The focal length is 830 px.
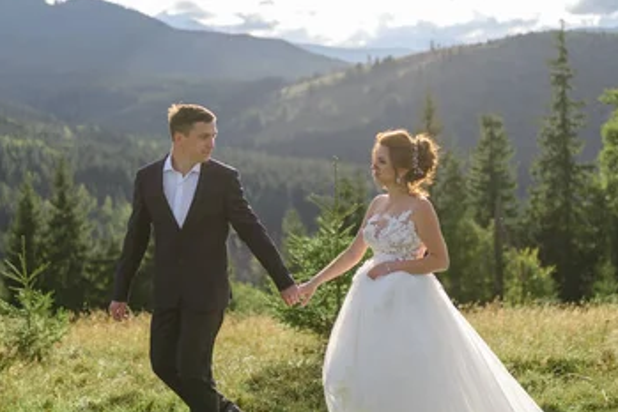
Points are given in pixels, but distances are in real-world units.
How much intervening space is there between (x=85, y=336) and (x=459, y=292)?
1325 inches

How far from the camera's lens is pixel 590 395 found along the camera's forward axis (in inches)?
353

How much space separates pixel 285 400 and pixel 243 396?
491 mm

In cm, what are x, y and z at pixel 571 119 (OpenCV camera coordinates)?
(1496, -495, 4730)

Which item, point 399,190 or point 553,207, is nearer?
point 399,190

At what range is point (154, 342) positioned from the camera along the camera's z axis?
266 inches

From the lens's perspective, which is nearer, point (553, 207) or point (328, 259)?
point (328, 259)

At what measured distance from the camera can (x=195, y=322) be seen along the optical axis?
21.5 feet

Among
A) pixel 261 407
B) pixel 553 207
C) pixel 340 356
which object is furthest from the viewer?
pixel 553 207

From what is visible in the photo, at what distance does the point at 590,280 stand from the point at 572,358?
1559 inches

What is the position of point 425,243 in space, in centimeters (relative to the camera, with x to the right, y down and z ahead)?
(93, 30, 663)

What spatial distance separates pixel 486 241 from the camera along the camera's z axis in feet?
157

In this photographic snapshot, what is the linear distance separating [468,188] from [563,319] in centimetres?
3954

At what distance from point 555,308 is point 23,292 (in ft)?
31.5

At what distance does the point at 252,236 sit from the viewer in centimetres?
664

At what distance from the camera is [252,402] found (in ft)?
31.3

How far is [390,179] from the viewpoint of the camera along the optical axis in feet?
21.9

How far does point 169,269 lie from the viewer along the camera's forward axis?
6595mm

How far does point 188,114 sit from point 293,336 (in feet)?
23.2

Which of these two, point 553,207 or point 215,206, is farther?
point 553,207

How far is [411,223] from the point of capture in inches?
262

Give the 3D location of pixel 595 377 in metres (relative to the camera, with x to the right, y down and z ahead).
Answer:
(3.34, 2.00, 9.69)

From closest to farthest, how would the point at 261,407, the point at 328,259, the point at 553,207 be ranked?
the point at 261,407 → the point at 328,259 → the point at 553,207
